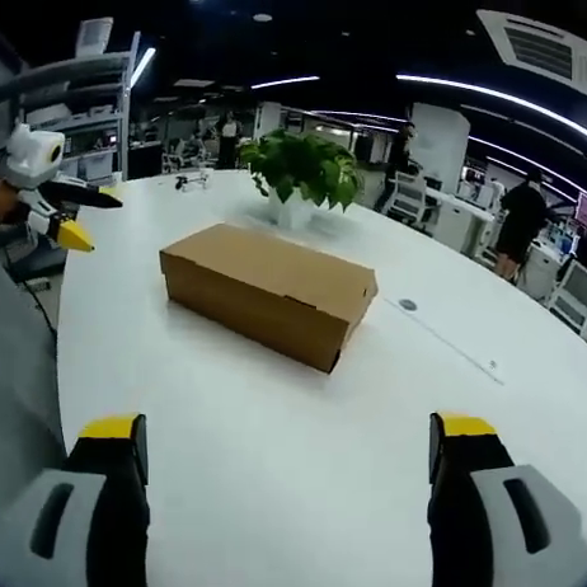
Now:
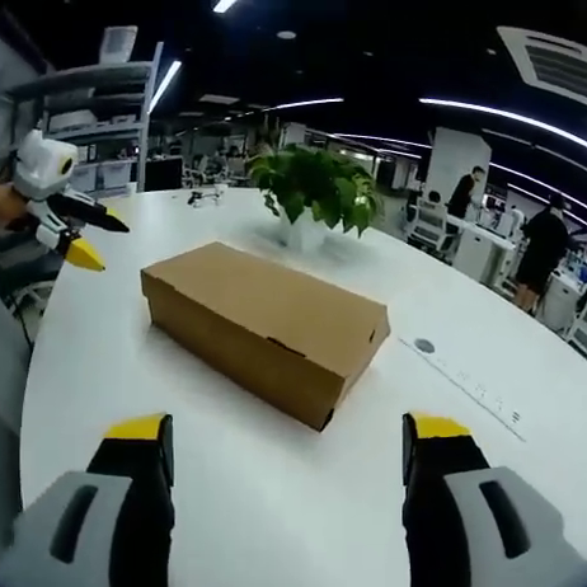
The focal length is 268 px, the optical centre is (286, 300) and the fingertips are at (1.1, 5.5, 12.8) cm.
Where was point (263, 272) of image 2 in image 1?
[270, 246]
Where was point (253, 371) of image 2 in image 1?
[268, 329]
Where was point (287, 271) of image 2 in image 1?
[289, 244]
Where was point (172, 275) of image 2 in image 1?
[190, 252]
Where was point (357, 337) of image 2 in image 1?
[354, 293]
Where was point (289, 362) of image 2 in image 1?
[302, 315]
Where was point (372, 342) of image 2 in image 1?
[365, 297]
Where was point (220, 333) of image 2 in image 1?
[237, 298]
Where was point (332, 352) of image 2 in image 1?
[337, 304]
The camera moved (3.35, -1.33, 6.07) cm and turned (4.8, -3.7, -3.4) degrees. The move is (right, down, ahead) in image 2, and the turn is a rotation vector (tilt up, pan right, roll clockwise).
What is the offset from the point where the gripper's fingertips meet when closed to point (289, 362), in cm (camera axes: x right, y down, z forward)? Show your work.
Match in image 1: (302, 315)
Lens distortion: small
Without the rotation = (302, 315) rotated by (-4.8, 3.7, 3.4) degrees = (318, 339)
Disparity in x = 318 − 289 = 29 px
Pixels from centre = 318 − 286 = 32 px
Depth = (focal length × move right − pixels from centre × move ahead) / disparity = (268 × 3.35 − 32 × 6.07) / 29 = (897.8 − 194.24) / 29 = 703.56 / 29 = 24.3 cm
Right of the camera ≈ 0.2 cm
Down from the camera ≈ 5.8 cm
From the fingertips = (right, down, depth) − fingertips = (0.2, 5.8, 24.3) − (1.1, 5.5, 12.8) = (-0.9, 0.3, 11.5) cm
Between the fingers? no
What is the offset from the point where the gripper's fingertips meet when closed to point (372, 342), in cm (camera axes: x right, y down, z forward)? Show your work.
Match in image 1: (365, 297)
Lens distortion: too large to triangulate
Depth ≈ 27.1 cm
Right of the camera ≈ 9.1 cm
Down from the camera ≈ 4.4 cm
From the fingertips = (right, down, depth) − fingertips = (9.1, 4.4, 27.1) − (1.1, 5.5, 12.8) = (8.0, -1.1, 14.3) cm
Between the fingers? no
